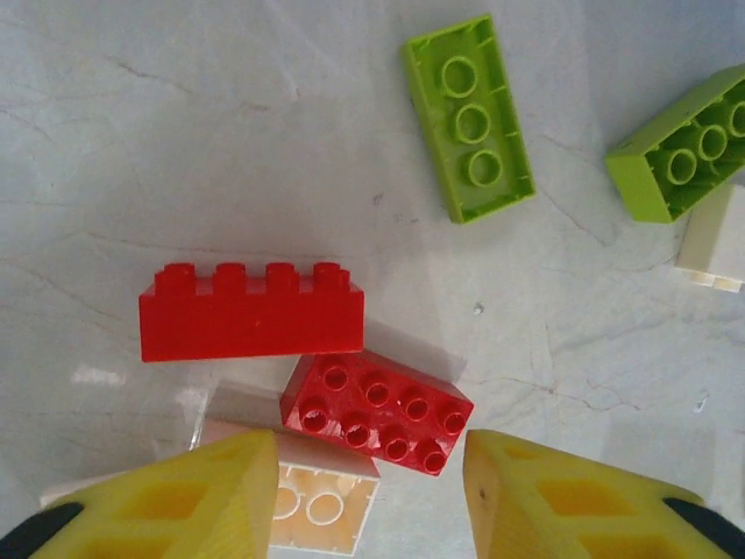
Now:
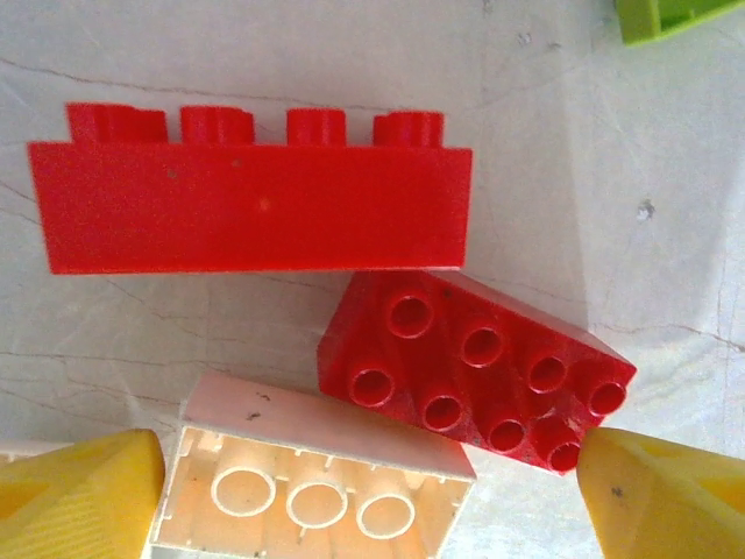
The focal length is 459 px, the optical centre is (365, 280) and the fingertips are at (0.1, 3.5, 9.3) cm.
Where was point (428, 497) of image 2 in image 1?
[351, 493]
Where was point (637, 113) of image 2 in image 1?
[466, 255]
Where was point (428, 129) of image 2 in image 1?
[341, 279]
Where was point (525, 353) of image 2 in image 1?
[404, 398]
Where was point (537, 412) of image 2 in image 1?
[414, 434]
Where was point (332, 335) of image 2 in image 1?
[289, 391]
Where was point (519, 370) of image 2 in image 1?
[402, 408]
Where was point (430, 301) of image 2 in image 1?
[347, 369]
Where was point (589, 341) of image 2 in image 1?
[445, 389]
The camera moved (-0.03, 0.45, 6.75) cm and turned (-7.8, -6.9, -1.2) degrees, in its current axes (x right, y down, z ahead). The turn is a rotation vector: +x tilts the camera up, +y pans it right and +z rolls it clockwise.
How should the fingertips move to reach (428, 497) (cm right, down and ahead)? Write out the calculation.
Same point in image 1: (351, 493)
Lens distortion: small
Corrected for the turn = (351, 493) rotated by (7.8, 6.9, 1.2) degrees = (402, 422)
Parallax in y = 422 - 497 = -75 px
Pixels from centre = 422 - 280 = 142 px
Depth = (focal length * move down - pixels from centre * move ahead) / parallax = (459 * 0.45 - 142 * 6.75) / (-75) = (206.55 - 958.5) / (-75) = -751.95 / (-75) = 10.0 cm
Right of the camera = (x - centre x) * depth / focal length = (428 - 365) * 10.0 / 459 = 1.4 cm
Down from the camera = (y - centre y) * depth / focal length = (497 - 280) * 10.0 / 459 = 4.7 cm
From the fingertips = (right, down, depth) - fingertips = (1.4, 4.7, 10.0) - (0.1, 3.5, 9.3) = (1.3, 1.2, 0.7) cm
If I closed now, would that point be between the fingertips? maybe
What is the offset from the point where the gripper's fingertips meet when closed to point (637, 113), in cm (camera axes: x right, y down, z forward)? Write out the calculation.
Same point in image 1: (466, 255)
Lens distortion: small
Corrected for the turn = (466, 255) rotated by (7.8, 6.9, 1.2) degrees = (529, 192)
Parallax in x = 529 - 637 = -108 px
Pixels from centre = 529 - 365 = 164 px
Depth = (focal length * move right - pixels from centre * move ahead) / parallax = (459 * (-0.03) - 164 * 6.75) / (-108) = (-13.77 - 1107) / (-108) = -1120.77 / (-108) = 10.4 cm
Right of the camera = (x - centre x) * depth / focal length = (637 - 365) * 10.4 / 459 = 6.2 cm
Down from the camera = (y - centre y) * depth / focal length = (113 - 280) * 10.4 / 459 = -3.8 cm
From the fingertips = (right, down, depth) - fingertips = (6.2, -3.8, 10.4) - (0.1, 3.5, 9.3) = (6.1, -7.3, 1.1) cm
If I closed now, would that point be between the fingertips? no
